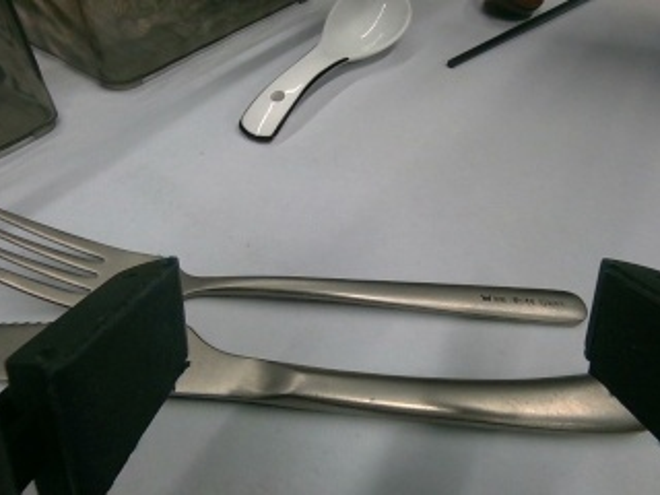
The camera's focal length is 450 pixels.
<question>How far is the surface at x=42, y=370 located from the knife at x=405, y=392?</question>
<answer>91 mm</answer>
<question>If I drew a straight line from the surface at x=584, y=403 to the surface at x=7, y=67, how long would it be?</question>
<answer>214 mm</answer>
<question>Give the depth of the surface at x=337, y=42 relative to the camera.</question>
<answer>226 mm</answer>
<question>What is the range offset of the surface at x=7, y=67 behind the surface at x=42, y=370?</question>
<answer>99 mm</answer>
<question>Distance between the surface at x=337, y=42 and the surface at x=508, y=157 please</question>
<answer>103 mm</answer>
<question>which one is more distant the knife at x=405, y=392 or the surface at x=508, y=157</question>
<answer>the surface at x=508, y=157</answer>
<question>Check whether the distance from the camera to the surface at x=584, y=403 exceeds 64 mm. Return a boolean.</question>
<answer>true</answer>
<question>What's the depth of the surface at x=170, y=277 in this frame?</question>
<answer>82 mm</answer>
